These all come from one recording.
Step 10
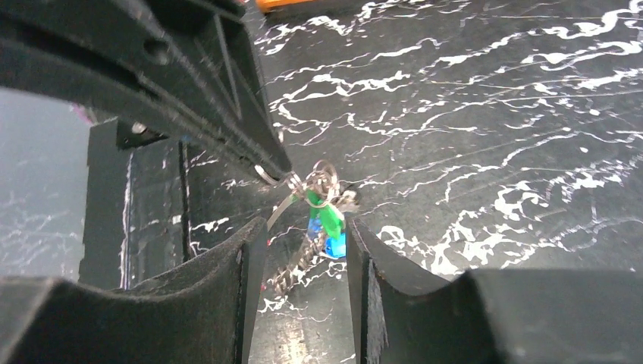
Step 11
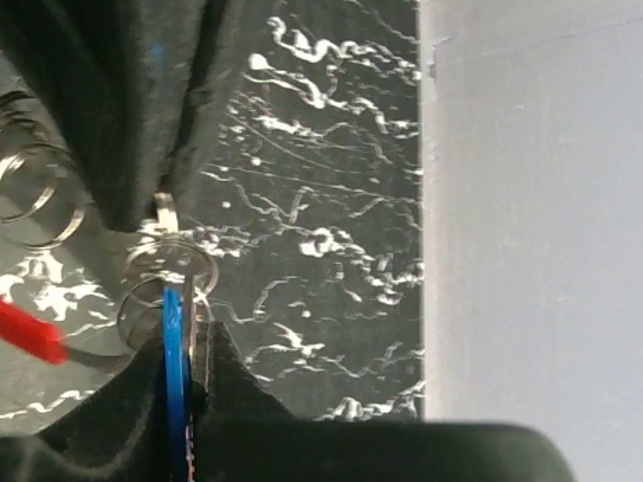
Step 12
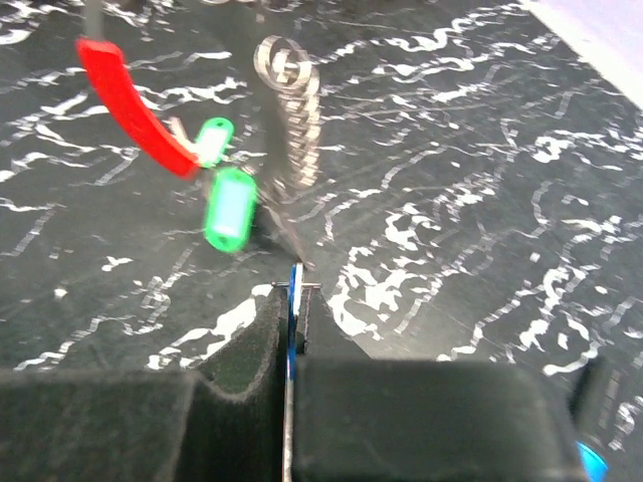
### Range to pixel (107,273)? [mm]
265 mm

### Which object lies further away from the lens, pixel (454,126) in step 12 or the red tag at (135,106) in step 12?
Pixel (454,126) in step 12

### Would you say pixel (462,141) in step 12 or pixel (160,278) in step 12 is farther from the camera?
Pixel (462,141) in step 12

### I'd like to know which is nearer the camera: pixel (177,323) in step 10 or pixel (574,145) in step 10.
Pixel (177,323) in step 10

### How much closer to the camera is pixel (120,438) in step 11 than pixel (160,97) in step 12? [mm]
275 mm

